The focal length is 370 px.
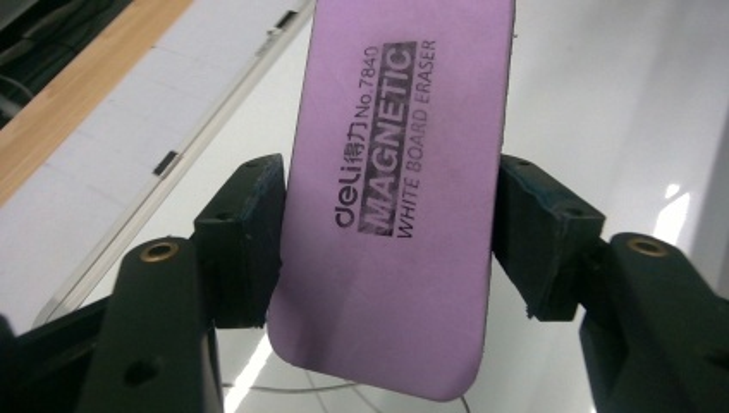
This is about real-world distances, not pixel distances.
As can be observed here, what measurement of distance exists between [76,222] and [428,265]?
247mm

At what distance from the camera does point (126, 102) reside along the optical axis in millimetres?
275

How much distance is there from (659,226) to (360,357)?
164 millimetres

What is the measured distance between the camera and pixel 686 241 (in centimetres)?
16.7

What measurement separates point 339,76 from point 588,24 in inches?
8.33

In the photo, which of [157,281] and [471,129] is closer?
[157,281]

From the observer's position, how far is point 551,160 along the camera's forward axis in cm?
19.4

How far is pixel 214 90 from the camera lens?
0.264 m

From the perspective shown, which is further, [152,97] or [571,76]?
[152,97]

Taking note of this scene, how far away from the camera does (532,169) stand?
0.302 feet

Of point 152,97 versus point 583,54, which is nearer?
point 583,54

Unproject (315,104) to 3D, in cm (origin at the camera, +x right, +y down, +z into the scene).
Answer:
(-1.3, -2.8, 10.2)

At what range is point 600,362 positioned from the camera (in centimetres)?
6.8

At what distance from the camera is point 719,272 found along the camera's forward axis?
0.159 meters

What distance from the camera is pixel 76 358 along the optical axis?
0.062 m

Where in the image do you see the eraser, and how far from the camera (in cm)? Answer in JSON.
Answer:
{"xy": [396, 188], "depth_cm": 9.3}

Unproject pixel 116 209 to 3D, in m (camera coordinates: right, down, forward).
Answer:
(-0.157, 0.002, 0.235)

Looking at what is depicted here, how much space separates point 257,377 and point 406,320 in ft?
0.379
